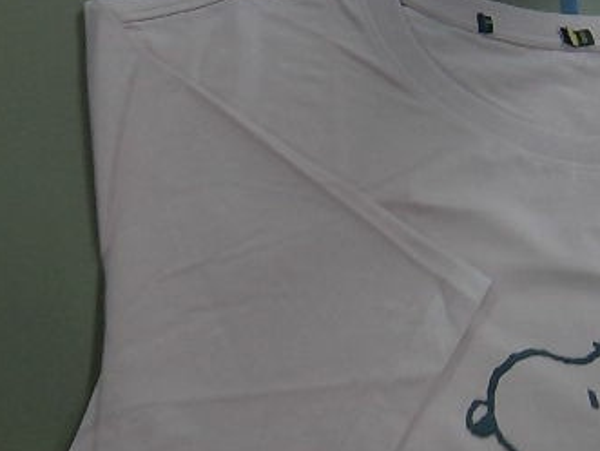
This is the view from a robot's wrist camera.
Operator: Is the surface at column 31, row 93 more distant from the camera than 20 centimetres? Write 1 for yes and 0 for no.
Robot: 1
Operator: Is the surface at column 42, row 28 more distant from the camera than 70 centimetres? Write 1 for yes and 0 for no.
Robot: 0
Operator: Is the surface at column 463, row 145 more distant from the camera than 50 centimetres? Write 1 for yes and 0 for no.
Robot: 0
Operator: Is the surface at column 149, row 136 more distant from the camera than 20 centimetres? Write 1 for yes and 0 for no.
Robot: 1
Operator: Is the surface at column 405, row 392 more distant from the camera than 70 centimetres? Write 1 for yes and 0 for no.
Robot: 0
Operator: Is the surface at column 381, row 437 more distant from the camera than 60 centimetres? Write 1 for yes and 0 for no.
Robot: 0
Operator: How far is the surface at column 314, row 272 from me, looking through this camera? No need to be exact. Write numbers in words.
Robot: Thirty-five centimetres
